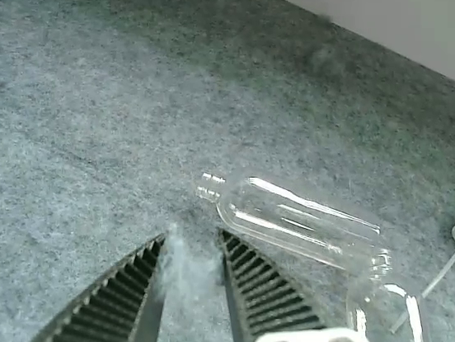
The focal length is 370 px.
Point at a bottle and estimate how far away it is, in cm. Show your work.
Location: (285, 217)
Opposite edges: (200, 179), (376, 252)
Span in the image = √((376 − 200)² + (252 − 179)²) = 191 px
Actual span ≈ 13.3 cm
Distance from the camera = focal length × actual span / span in the image = 370 × 13.3 / 191 = 25.8 cm
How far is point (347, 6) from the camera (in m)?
0.390
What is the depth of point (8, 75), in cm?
27.1
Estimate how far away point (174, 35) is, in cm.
33.5
